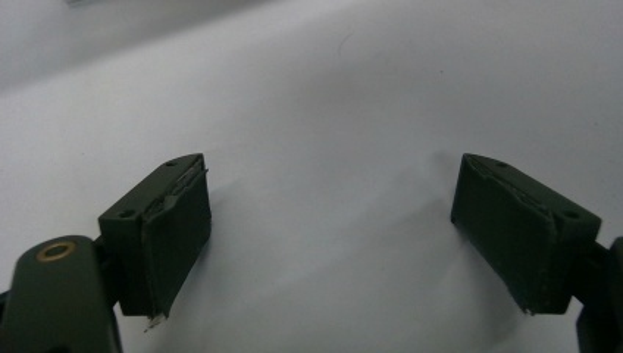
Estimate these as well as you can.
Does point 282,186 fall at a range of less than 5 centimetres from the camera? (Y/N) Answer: N.
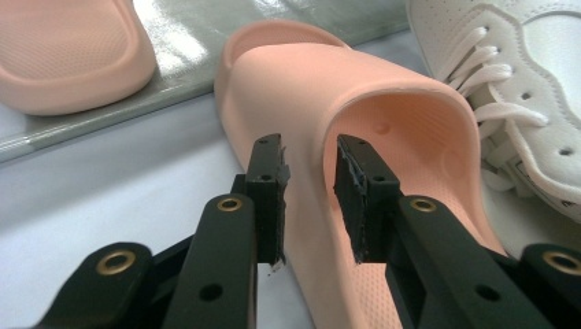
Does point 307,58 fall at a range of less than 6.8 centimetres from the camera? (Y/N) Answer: N.
